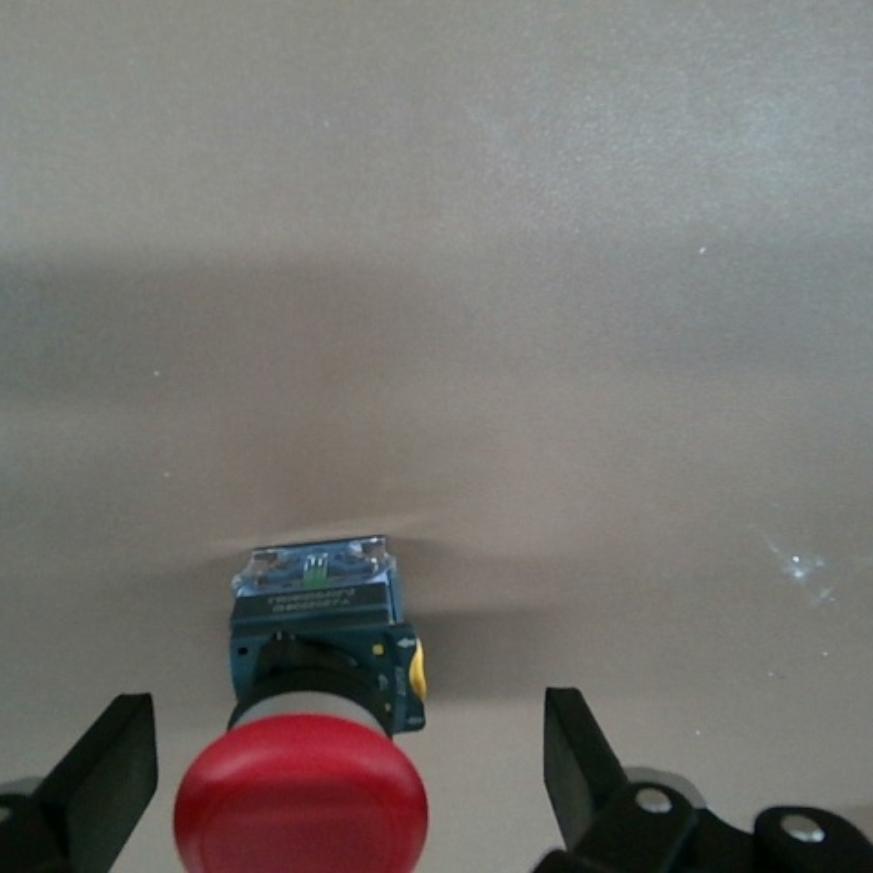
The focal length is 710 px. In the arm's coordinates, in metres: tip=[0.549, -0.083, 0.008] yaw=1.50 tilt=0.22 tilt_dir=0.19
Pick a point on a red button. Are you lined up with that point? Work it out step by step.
Red button: at (302, 793)
Going straight down, the gripper lands at: (352, 661)
Gap right in the picture ≈ -0.006 m
Gap up in the picture ≈ 0.029 m (as if seen from straight overhead; perspective puts the point's pixel below the landing spot)
Picture right, in the arm's axes = (cos(yaw), sin(yaw)) = (cos(1.50), sin(1.50)) = (0.071, 0.997)
Picture up, in the arm's axes = (-sin(yaw), cos(yaw)) = (-0.997, 0.071)
Move = gap right × picture right + gap up × picture up = -0.006 × (0.071, 0.997) + 0.029 × (-0.997, 0.071) = (-0.029, -0.004) m
Goal = tip + move = (0.549, -0.083) + (-0.029, -0.004) = (0.520, -0.087) m
Length of the move = √((-0.029)² + (-0.004)²) = 0.029 m
Lined up (within 0.02 m)? 0.029 ≥ 0.02, so no
